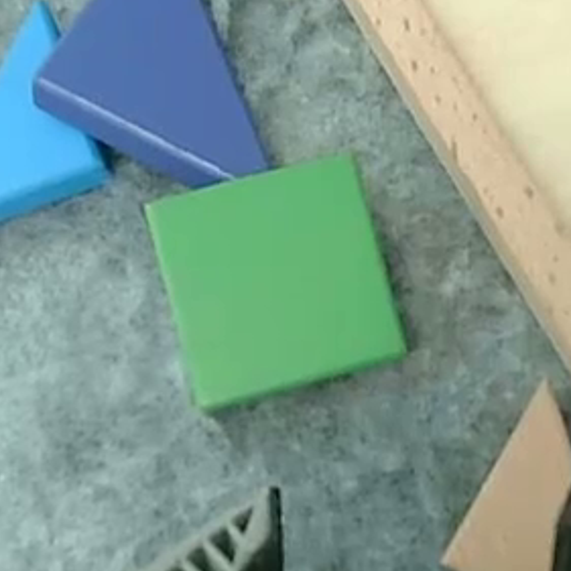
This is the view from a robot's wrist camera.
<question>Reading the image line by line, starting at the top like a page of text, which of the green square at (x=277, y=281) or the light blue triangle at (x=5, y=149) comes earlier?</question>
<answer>the light blue triangle</answer>
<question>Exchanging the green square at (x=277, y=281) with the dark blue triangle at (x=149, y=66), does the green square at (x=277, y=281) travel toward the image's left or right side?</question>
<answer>left</answer>
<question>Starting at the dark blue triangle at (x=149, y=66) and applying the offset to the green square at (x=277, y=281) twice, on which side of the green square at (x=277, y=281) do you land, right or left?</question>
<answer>right</answer>
